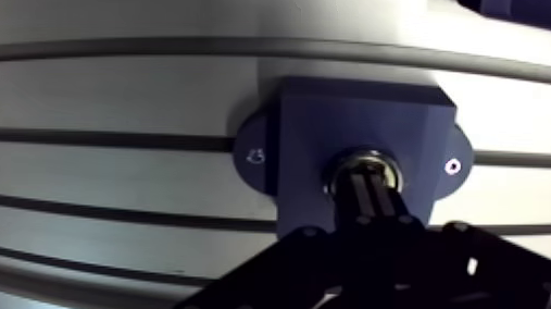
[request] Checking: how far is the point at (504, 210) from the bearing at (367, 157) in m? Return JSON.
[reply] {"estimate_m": 0.110}
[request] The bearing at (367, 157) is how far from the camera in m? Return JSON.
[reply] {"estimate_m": 0.172}
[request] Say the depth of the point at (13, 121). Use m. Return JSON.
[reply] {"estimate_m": 0.205}
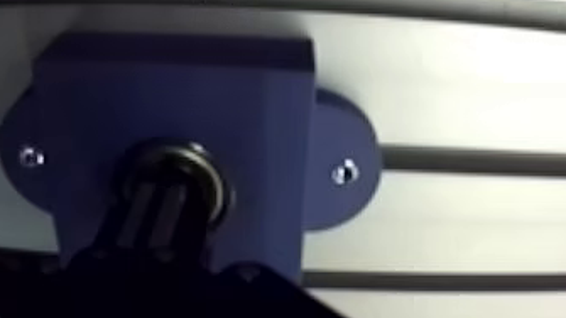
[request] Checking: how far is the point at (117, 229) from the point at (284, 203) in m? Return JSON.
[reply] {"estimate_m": 0.049}
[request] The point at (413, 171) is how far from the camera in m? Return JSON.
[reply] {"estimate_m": 0.204}
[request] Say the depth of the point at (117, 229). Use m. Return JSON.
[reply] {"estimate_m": 0.152}
